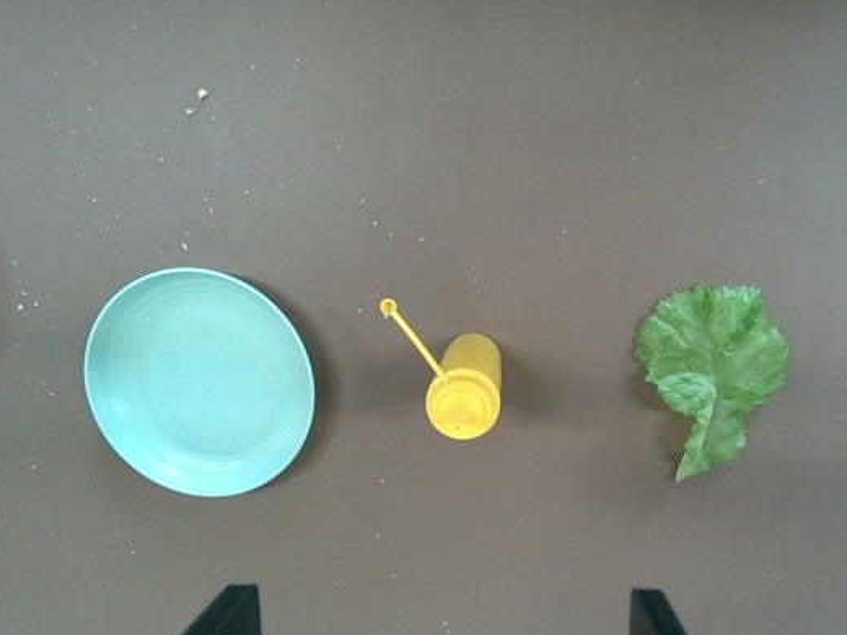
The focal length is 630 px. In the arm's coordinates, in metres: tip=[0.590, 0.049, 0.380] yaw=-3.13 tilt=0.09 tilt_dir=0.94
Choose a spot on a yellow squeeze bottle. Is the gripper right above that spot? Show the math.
Yellow squeeze bottle: at (461, 388)
Where the gripper would land: (491, 398)
Offset right in the picture ≈ -0.018 m
Offset up in the picture ≈ 0.008 m
Picture right, in the arm's axes = (cos(yaw), sin(yaw)) = (cos(-3.13), sin(-3.13)) = (-1.000, -0.012)
Picture up, in the arm's axes = (-sin(yaw), cos(yaw)) = (0.012, -1.000)
Move = offset right * picture right + offset up * picture up = -0.018 * (-1.000, -0.012) + 0.008 * (0.012, -1.000) = (0.018, -0.008) m
Goal = tip + move = (0.590, 0.049) + (0.018, -0.008) = (0.608, 0.041) m
Length of the move = sqrt(0.018^2 + (-0.008)^2) = 0.01970 m
Lined up (within 0.02 m)? 0.01970 < 0.02, so yes
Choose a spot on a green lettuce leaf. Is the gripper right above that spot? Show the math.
Green lettuce leaf: at (712, 363)
Where the gripper would land: (491, 398)
Offset right in the picture ≈ 0.178 m
Offset up in the picture ≈ -0.002 m
Picture right, in the arm's axes = (cos(yaw), sin(yaw)) = (cos(-3.13), sin(-3.13)) = (-1.000, -0.012)
Picture up, in the arm's axes = (-sin(yaw), cos(yaw)) = (0.012, -1.000)
Move = offset right * picture right + offset up * picture up = 0.178 * (-1.000, -0.012) + (-0.002) * (0.012, -1.000) = (-0.178, 0.000) m
Goal = tip + move = (0.590, 0.049) + (-0.178, 0.000) = (0.412, 0.049) m
Length of the move = sqrt((-0.178)^2 + 0.000^2) = 0.178 m
Lined up (within 0.02 m)? 0.178 >= 0.02, so no
